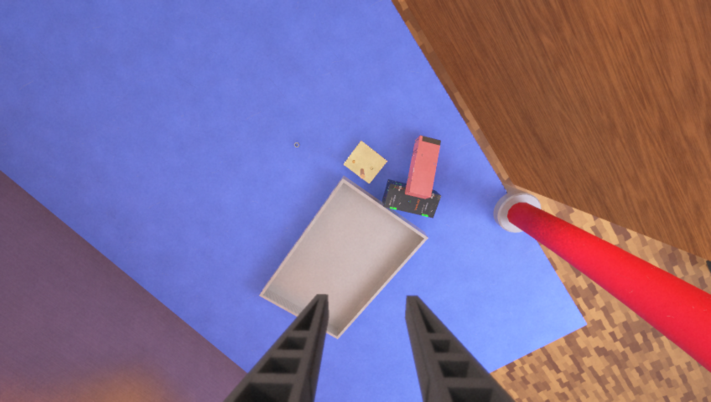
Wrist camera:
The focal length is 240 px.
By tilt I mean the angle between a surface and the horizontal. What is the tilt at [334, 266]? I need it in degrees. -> 0°.
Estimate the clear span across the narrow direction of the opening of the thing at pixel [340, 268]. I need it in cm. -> 21 cm.
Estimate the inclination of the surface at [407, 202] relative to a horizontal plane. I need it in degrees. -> 0°.
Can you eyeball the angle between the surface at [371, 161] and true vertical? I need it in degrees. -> 89°.
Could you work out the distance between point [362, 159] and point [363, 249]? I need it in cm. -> 21 cm.
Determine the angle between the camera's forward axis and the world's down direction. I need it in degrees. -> 18°.
